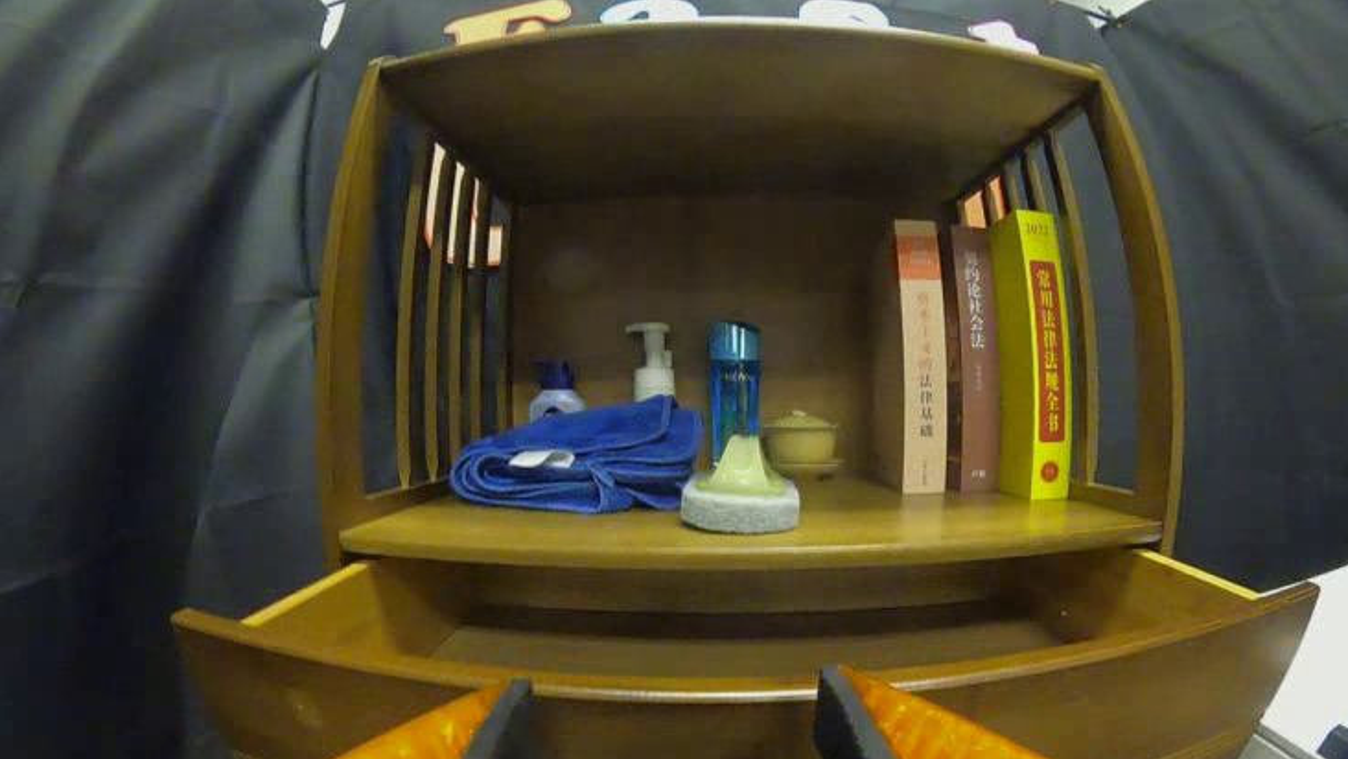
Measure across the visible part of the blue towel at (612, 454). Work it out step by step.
Actual size ~ 19.2 cm
Edges: (456, 462), (697, 450)
Size in the image = sqrt((697 - 456)**2 + (462 - 450)**2) = 241 px
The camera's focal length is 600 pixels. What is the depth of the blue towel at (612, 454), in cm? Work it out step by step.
Depth = focal length * actual size / size in the image = 600 * 19.2 / 241 = 47.8 cm
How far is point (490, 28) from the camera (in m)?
0.978
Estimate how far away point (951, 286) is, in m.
0.506
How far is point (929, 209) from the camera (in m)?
0.663
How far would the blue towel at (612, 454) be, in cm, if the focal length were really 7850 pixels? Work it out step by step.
Depth = focal length * actual size / size in the image = 7850 * 19.2 / 241 = 625.4 cm
